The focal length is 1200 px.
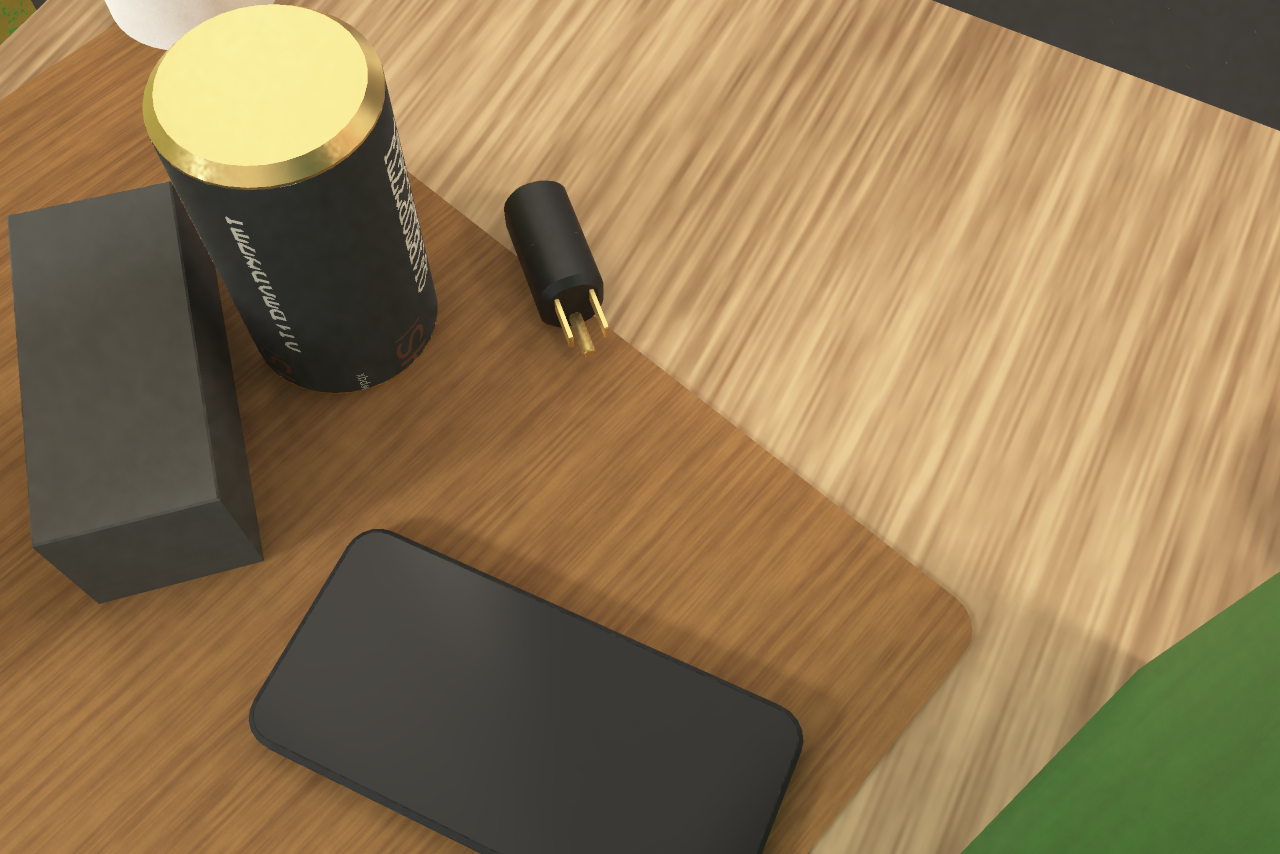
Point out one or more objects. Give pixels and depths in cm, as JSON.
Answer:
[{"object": "block", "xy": [128, 396], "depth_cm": 36.2}, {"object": "phone", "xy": [517, 717], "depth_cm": 36.4}]

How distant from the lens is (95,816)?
35.6 centimetres

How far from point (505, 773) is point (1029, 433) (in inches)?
8.44

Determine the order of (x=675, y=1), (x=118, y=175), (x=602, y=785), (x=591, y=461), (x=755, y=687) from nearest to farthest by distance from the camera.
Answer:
(x=602, y=785) → (x=755, y=687) → (x=591, y=461) → (x=118, y=175) → (x=675, y=1)

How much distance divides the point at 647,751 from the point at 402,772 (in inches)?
2.88

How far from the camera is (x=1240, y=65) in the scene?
1638mm

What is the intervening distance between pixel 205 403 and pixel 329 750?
111 millimetres

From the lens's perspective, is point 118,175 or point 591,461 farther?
point 118,175

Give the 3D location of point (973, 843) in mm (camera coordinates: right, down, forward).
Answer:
(98, 122, 351)

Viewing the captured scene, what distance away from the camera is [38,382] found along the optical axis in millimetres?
364

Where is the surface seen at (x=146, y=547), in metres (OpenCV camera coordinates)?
(-0.149, 0.036, 0.360)

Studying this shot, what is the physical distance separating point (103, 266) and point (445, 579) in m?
0.148

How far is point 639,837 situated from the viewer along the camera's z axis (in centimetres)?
34.9

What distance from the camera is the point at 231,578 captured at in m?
0.390

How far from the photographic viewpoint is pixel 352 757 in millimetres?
357

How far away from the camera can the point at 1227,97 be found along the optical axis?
1.611 metres

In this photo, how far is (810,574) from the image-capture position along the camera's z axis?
395 mm

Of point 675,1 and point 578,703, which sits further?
point 675,1
